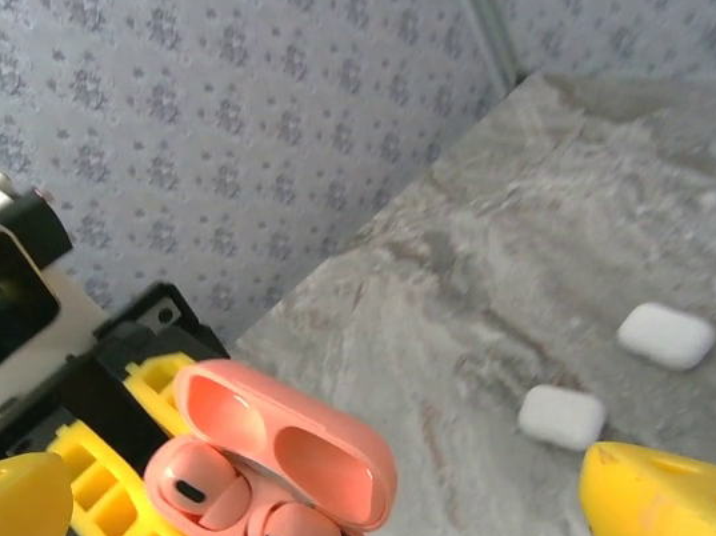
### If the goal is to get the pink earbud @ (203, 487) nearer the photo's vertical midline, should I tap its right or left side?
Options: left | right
left

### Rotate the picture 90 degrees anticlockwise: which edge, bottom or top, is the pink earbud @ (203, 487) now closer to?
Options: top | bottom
bottom

